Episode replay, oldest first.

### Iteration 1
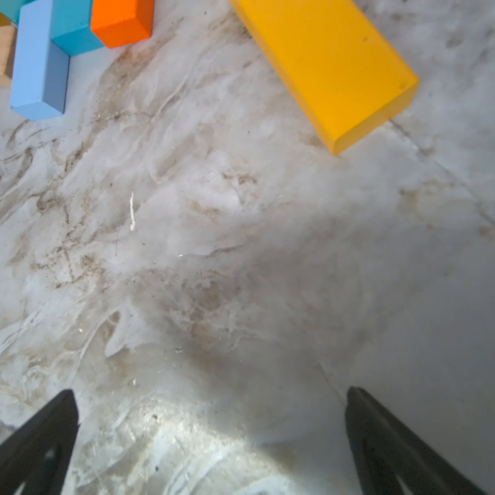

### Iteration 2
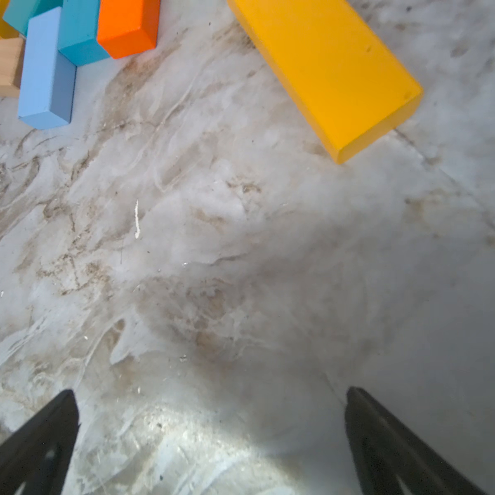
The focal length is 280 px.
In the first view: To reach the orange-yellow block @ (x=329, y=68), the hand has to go right.

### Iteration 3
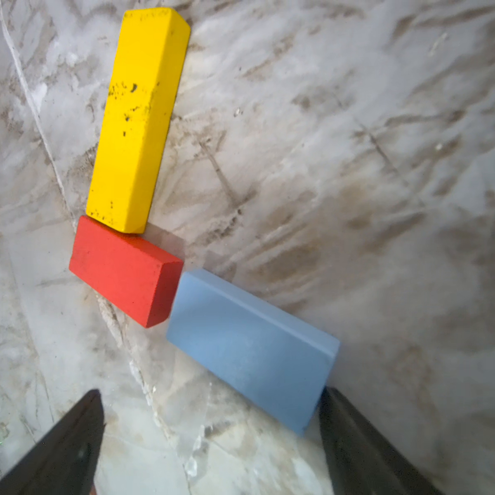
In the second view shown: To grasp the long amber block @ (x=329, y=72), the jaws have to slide right.
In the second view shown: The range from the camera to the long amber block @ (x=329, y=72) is 4 inches.
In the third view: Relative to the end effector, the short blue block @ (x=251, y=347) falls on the right.
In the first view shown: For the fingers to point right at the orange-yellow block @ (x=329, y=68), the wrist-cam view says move up.
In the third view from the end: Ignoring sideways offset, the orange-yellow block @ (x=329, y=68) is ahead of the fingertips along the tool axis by 2 inches.
